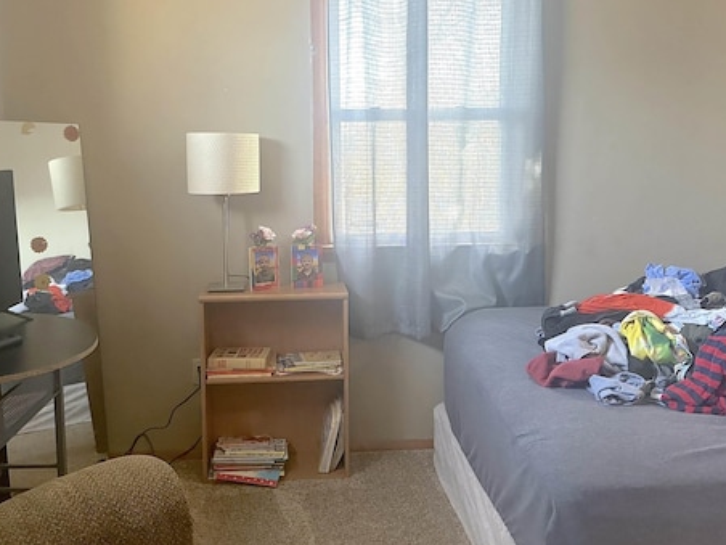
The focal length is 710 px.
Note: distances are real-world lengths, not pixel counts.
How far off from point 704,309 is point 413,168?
1.13 metres

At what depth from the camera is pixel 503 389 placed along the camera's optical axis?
2.03 meters

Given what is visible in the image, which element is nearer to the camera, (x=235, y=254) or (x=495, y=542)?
(x=495, y=542)

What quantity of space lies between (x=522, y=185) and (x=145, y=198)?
1.52 m

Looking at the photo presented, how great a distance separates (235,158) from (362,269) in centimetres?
67

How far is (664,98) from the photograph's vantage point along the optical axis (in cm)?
298

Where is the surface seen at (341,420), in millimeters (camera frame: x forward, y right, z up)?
(2791, -86, -574)

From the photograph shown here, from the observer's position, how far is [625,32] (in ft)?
9.55

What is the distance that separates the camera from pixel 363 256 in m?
2.82

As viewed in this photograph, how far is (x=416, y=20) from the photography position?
8.77 feet

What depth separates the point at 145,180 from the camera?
109 inches

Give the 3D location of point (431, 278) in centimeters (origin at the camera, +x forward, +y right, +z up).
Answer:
(289, 28, -2)

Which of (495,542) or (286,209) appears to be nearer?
(495,542)

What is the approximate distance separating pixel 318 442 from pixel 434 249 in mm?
925

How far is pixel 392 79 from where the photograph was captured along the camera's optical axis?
107 inches

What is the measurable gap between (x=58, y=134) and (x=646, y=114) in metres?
2.38

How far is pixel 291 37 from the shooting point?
9.03 feet

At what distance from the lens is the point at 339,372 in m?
2.73

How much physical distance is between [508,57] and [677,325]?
124 centimetres

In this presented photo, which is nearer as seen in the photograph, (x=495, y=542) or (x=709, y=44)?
(x=495, y=542)

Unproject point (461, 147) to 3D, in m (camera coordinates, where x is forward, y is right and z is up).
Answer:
(2.81, 0.39, 0.50)
